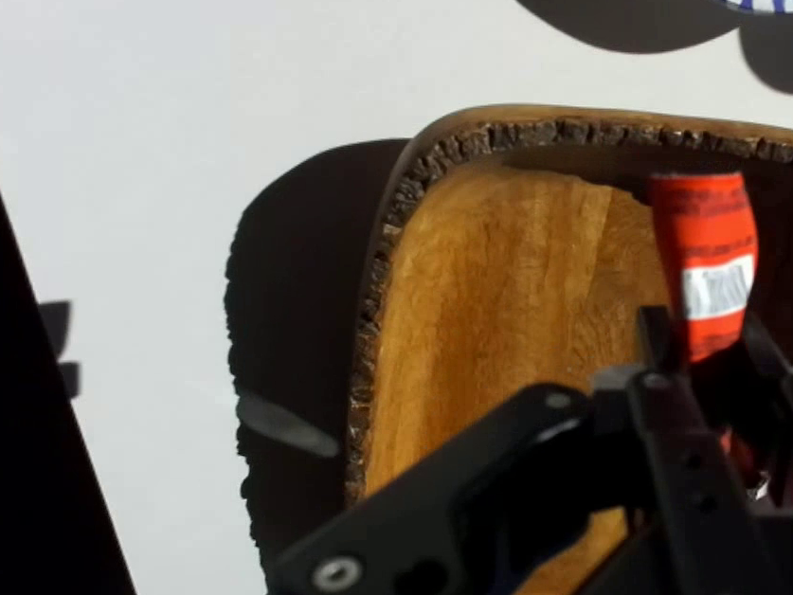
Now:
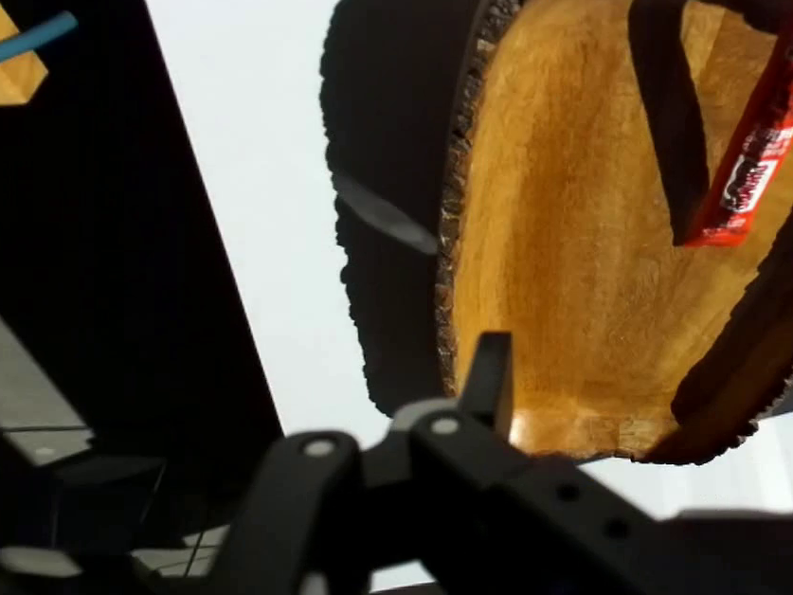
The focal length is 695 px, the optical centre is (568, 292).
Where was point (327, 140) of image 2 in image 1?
[230, 343]
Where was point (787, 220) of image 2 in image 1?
hidden
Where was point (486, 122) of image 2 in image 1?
[394, 304]
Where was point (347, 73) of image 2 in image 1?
[252, 276]
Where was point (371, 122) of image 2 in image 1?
[274, 317]
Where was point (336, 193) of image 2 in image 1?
[238, 398]
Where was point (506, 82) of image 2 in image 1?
[413, 264]
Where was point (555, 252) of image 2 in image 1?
hidden
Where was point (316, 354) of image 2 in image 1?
[210, 583]
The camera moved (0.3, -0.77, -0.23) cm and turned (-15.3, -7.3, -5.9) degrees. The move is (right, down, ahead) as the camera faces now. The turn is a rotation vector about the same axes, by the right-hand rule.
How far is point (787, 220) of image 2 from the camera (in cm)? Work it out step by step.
In image 1: hidden, so can't triangulate
Estimated depth ~ 41.7 cm
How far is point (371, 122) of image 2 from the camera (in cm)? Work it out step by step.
In image 1: (274, 317)
Lens distortion: small
Corrected for the turn = (274, 317) rotated by (15.3, 7.3, 5.9) degrees = (375, 106)
Parallax in y = 106 - 122 = -16 px
Pixels from centre = 106 - 292 = -186 px
Depth = (focal length * move down - pixels from centre * move ahead) / parallax = (695 * (-0.77) - (-186) * (-0.23)) / (-16) = (-535.15 - 42.78) / (-16) = -577.93 / (-16) = 36.1 cm
